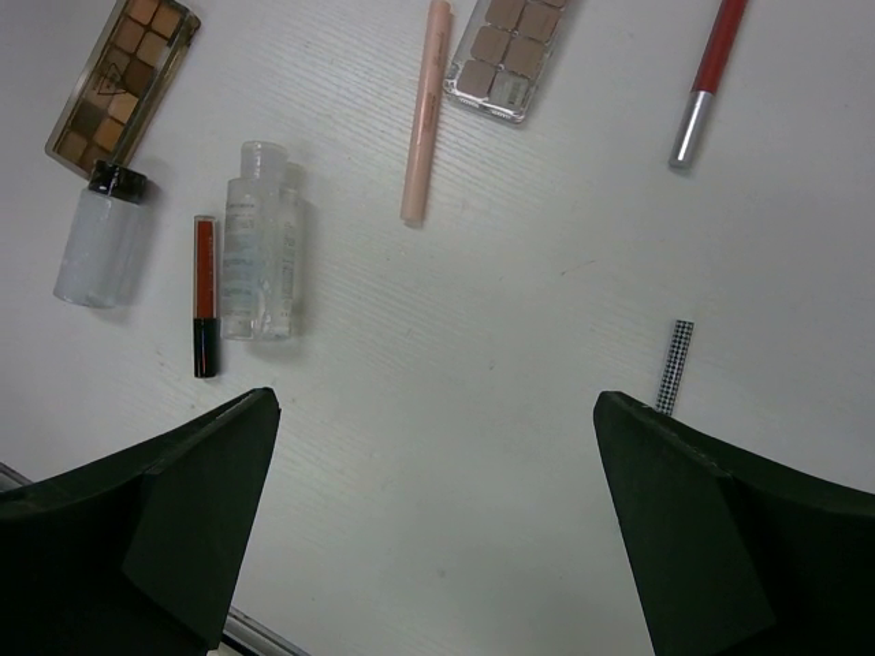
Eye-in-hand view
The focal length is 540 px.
the red pencil located at [728, 23]/the tan palette located at [146, 37] farther from lens: the tan palette
the smaller bottle located at [107, 222] overall length: 8.9 centimeters
distance camera to the smaller bottle located at [107, 222]: 32.9 centimeters
